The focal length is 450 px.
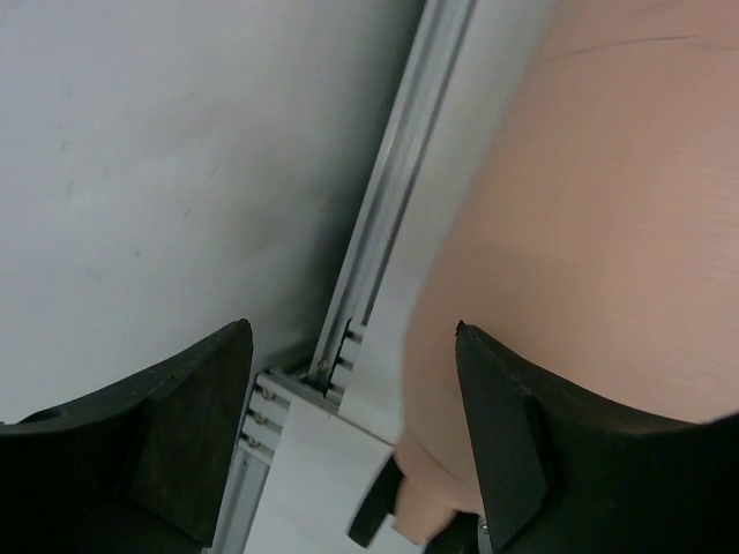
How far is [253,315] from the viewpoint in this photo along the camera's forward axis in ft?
1.446

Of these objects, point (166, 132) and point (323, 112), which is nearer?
point (166, 132)

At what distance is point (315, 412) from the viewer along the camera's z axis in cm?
43.7

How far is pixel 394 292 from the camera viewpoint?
0.400 meters

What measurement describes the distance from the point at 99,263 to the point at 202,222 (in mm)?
81

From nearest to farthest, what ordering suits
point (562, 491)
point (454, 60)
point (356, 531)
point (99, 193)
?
point (562, 491)
point (356, 531)
point (99, 193)
point (454, 60)

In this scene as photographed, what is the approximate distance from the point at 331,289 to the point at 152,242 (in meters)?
0.260

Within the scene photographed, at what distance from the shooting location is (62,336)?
275mm

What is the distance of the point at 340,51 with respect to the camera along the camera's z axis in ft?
1.304

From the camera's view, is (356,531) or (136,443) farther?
(356,531)

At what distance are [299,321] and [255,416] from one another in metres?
0.111

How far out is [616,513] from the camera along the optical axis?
2.28 inches

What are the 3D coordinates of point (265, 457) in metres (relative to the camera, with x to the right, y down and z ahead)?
(-0.115, 0.190, 0.474)

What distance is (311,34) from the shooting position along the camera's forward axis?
1.186 ft

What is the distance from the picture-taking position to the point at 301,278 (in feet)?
1.596

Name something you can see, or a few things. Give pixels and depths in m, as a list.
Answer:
- aluminium rail (393, 196): 0.391 m

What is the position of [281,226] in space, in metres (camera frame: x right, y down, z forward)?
(-0.087, -0.048, 0.426)

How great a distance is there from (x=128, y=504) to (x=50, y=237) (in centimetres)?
22.7
